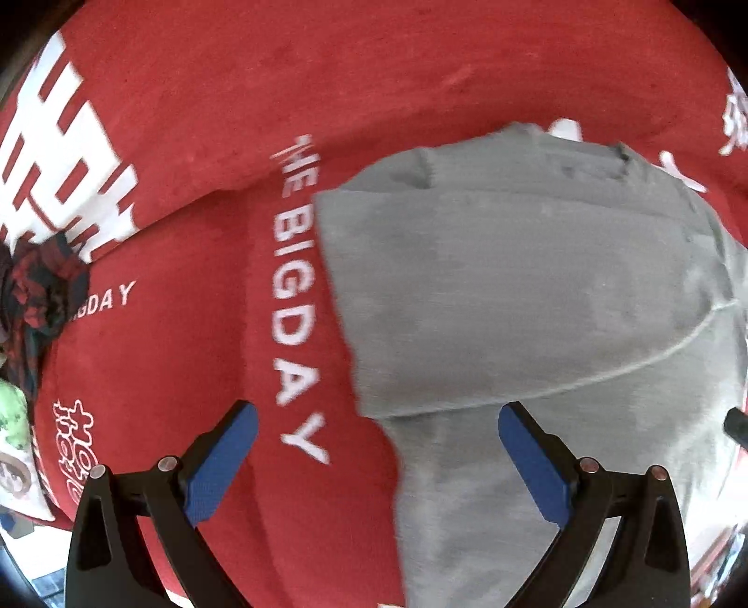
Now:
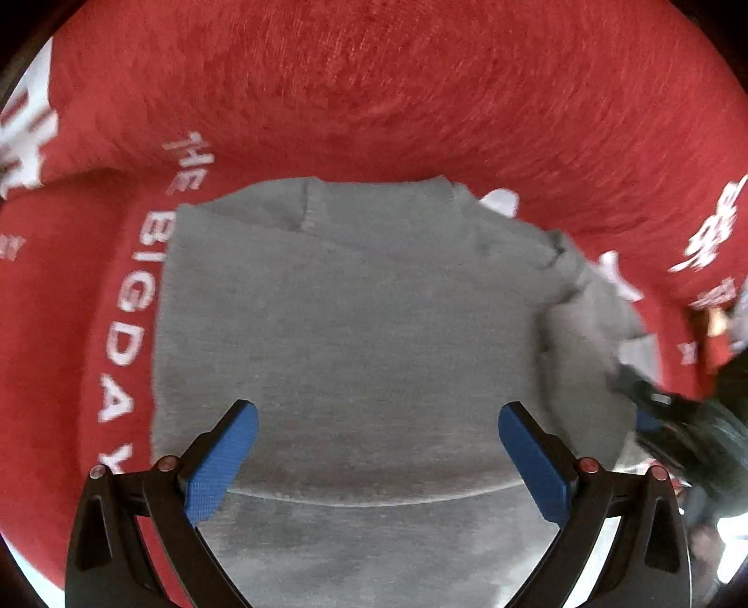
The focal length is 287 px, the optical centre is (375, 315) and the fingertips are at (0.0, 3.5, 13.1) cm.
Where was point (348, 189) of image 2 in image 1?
[450, 149]
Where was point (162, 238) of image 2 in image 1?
[301, 229]
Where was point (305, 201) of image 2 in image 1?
[424, 164]
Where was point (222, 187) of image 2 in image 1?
[340, 175]
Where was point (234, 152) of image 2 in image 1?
[337, 146]
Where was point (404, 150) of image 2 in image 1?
[479, 108]
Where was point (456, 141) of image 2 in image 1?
[516, 90]
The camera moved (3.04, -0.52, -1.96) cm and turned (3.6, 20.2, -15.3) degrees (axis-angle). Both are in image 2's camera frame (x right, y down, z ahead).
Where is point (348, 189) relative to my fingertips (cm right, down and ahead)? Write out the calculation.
Match in image 1: (450, 149)
Lens distortion: too large to triangulate
Depth ≈ 18.2 cm
Right of the camera ≈ -1.8 cm
Down from the camera ≈ -8.6 cm
From the fingertips = (right, down, depth) − fingertips = (-1.8, -8.6, 18.2) − (0.0, 3.5, 13.1) = (-1.8, -12.1, 5.1) cm
Would the fingertips close on that exact spot? no
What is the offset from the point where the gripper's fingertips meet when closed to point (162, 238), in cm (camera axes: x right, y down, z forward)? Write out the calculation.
Match in image 1: (301, 229)
Lens distortion: too large to triangulate
Depth ≈ 14.6 cm
Right of the camera ≈ -14.0 cm
Down from the camera ≈ -5.1 cm
From the fingertips = (right, down, depth) − fingertips = (-14.0, -5.1, 14.6) − (0.0, 3.5, 13.1) = (-14.0, -8.6, 1.5) cm
Would the fingertips close on that exact spot? no
